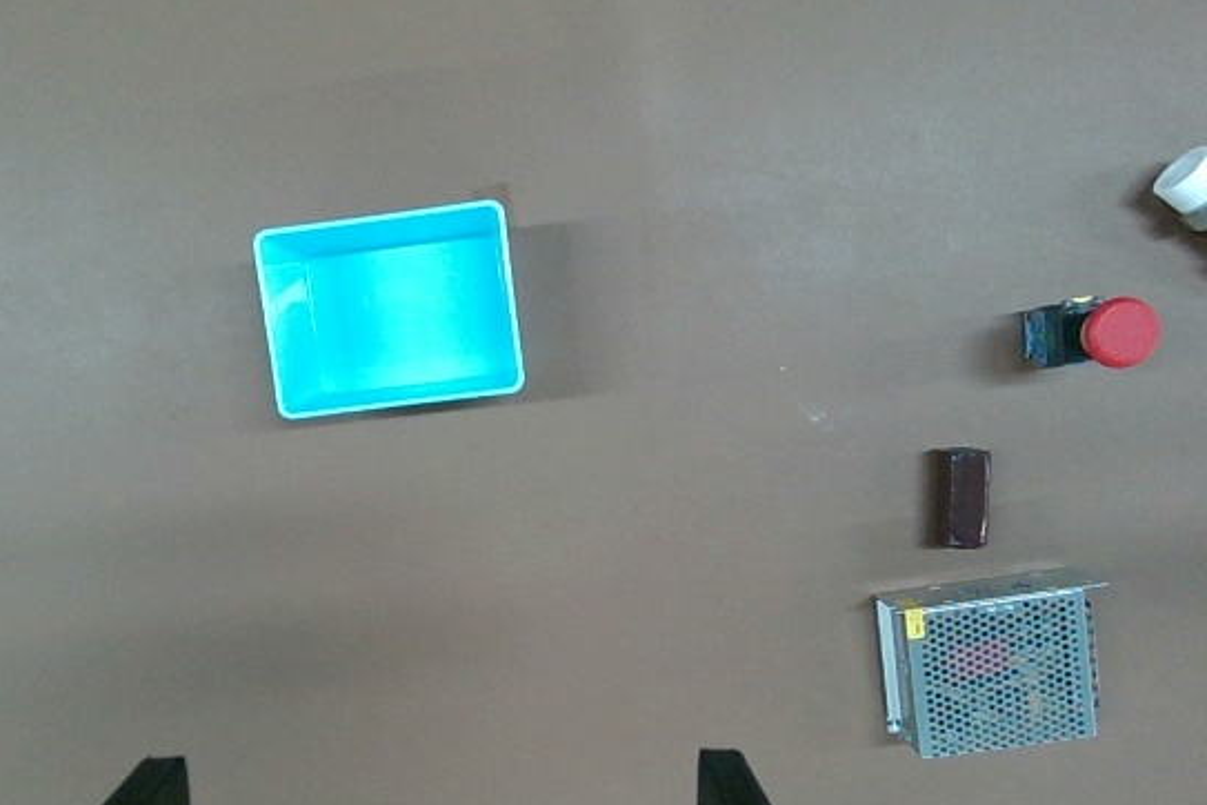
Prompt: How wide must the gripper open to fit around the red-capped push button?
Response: 4.1 cm.

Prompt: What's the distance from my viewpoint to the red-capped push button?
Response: 46.4 cm.

